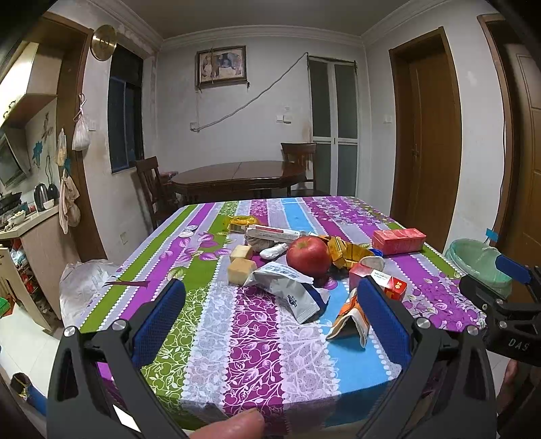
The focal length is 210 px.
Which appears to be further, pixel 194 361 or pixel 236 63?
pixel 236 63

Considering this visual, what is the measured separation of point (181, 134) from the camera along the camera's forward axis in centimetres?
213.4

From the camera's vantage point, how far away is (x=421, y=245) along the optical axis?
15.45 inches

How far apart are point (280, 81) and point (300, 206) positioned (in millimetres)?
2038

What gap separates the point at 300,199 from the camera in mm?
836

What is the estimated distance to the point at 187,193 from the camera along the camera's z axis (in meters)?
1.245

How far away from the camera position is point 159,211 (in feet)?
6.376

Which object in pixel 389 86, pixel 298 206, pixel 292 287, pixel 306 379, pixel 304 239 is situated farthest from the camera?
pixel 389 86

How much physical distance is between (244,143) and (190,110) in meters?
0.785

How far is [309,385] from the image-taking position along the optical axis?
167mm

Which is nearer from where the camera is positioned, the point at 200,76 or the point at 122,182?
the point at 122,182

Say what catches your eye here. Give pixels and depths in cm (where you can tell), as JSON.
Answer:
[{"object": "white torn packet", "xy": [290, 293], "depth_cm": 27.8}, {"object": "striped tablecloth", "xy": [256, 337], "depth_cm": 23.5}, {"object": "long pink carton", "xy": [398, 240], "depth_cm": 38.6}, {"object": "red apple", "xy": [308, 255], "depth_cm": 32.5}, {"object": "orange wrapper", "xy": [352, 316]}, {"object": "kitchen counter", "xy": [29, 220]}]

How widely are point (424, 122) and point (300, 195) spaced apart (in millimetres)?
1649

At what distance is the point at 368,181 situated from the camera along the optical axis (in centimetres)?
254.9

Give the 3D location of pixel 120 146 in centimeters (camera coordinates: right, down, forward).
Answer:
(-145.7, -74.8, 149.8)

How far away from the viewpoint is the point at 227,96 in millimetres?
2023

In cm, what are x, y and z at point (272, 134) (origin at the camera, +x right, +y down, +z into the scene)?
(-0.4, -103.5, 225.3)

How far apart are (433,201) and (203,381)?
7.411 ft
